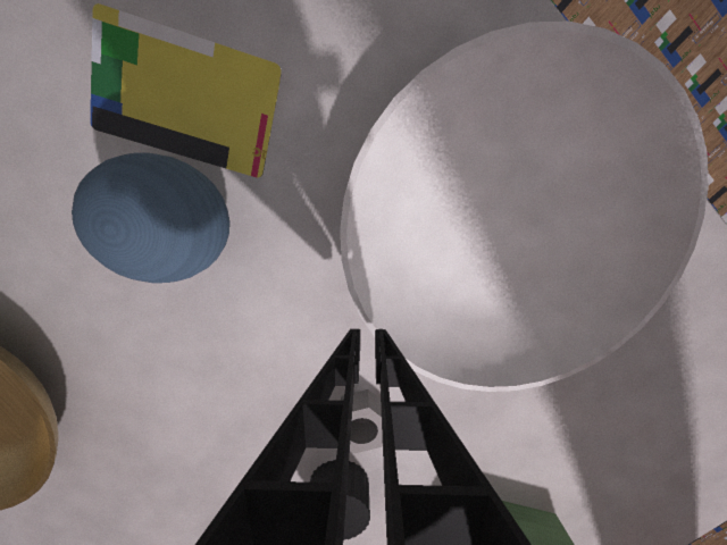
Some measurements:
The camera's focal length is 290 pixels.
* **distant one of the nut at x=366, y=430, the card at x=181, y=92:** The nut.
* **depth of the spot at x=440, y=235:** 160 millimetres.
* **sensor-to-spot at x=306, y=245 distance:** 164 millimetres.
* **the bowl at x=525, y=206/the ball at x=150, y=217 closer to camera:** The ball.
